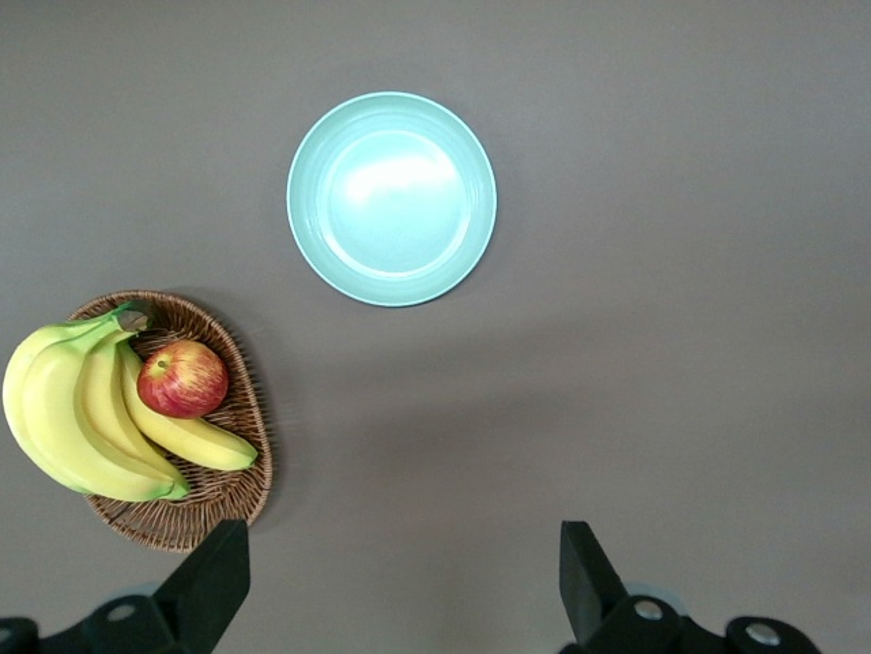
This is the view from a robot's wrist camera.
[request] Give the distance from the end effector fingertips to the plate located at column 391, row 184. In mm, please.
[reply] 405 millimeters
